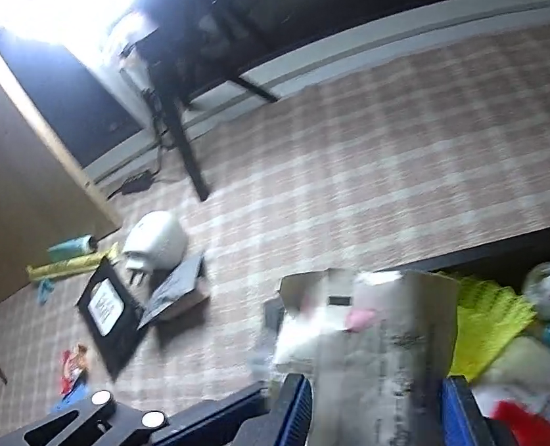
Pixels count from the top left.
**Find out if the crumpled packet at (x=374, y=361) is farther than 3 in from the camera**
Yes

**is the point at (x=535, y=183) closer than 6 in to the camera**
No

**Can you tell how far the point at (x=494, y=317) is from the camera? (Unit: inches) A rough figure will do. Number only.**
7

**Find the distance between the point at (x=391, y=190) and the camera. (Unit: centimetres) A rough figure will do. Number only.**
33

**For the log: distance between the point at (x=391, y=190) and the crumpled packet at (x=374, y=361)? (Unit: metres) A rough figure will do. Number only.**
0.23

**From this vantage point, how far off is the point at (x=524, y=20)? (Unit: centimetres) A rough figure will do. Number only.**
37

